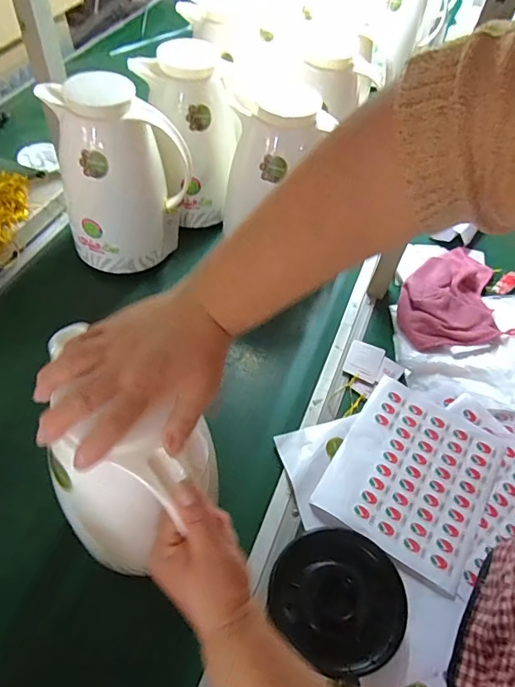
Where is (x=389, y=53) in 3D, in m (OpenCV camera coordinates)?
(0.371, -0.801, 1.370)

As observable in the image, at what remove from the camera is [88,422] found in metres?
0.290

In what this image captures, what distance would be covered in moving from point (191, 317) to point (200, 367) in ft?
0.117

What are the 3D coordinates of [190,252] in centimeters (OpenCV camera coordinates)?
(-12.1, -15.6, 83.0)

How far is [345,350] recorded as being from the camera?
692 millimetres

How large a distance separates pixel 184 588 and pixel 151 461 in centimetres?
9.2

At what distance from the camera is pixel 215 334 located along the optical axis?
32.3 centimetres

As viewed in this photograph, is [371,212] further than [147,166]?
No

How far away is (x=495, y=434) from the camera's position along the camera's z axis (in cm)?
62.4

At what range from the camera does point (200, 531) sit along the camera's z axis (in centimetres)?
30.6

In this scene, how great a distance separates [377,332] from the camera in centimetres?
73.3

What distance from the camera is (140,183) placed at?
0.688 meters

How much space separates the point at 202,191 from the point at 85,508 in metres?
0.586

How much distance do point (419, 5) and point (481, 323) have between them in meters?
0.990

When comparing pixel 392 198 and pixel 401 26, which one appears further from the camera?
pixel 401 26

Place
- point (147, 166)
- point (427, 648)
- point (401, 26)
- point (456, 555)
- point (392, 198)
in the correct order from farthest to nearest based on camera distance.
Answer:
point (401, 26) > point (147, 166) > point (456, 555) > point (427, 648) > point (392, 198)

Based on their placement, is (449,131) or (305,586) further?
(305,586)

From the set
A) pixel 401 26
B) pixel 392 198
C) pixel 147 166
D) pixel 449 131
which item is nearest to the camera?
pixel 449 131

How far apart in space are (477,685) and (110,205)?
2.309 feet

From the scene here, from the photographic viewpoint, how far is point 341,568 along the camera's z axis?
0.482 m

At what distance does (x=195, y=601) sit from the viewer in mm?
303

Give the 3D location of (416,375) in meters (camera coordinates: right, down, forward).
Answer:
(0.235, 0.053, 0.674)

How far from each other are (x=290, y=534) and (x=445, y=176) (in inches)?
16.17
